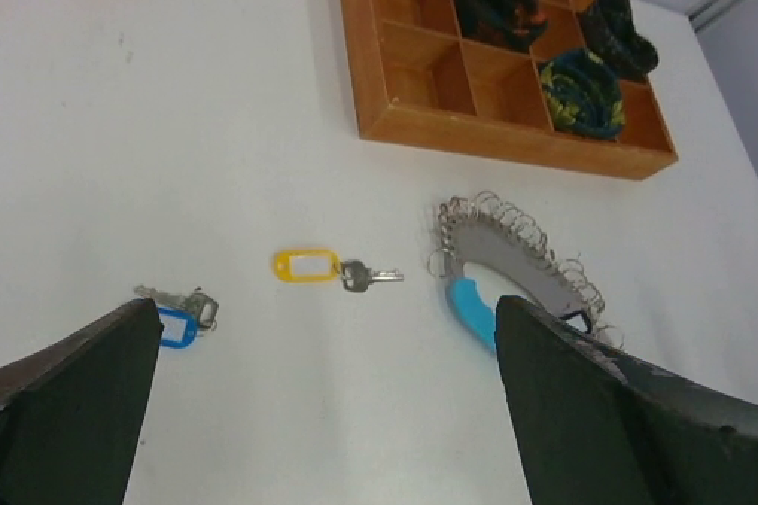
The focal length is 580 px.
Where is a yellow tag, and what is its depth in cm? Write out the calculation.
Location: (297, 265)
Edge pixels: (274, 267), (338, 265)
Size in the image = sqrt((338 - 274)^2 + (267 - 265)^2) = 64 px
True size ≈ 4.7 cm
Distance = focal length * true size / size in the image = 580 * 4.7 / 64 = 42.6 cm
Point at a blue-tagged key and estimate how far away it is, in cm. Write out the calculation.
Location: (180, 328)
Edge pixels: (177, 310), (177, 347)
Size in the image = 347 - 310 = 37 px
True size ≈ 2.3 cm
Distance = focal length * true size / size in the image = 580 * 2.3 / 37 = 36.1 cm
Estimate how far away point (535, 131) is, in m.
0.504
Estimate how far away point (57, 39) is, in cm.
40.1
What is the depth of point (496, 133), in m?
0.494
